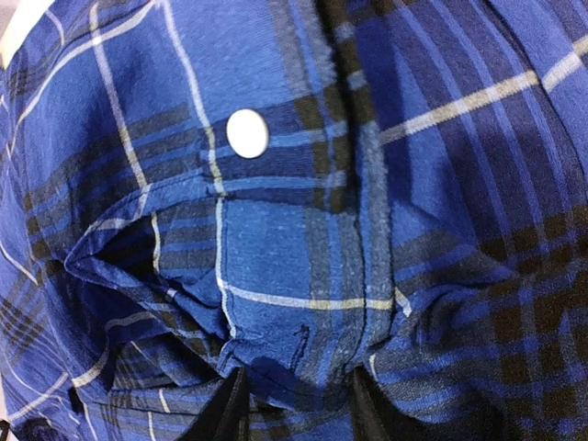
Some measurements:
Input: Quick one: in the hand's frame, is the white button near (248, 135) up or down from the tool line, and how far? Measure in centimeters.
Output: Up 7.4 cm.
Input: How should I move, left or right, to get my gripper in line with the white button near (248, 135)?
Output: Left.
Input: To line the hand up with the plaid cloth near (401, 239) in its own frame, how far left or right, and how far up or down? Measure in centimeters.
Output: Right 2.6 cm / up 5.0 cm.
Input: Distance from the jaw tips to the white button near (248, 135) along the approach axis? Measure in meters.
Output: 0.018 m.
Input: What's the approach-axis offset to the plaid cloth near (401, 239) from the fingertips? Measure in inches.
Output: 0.2 in.
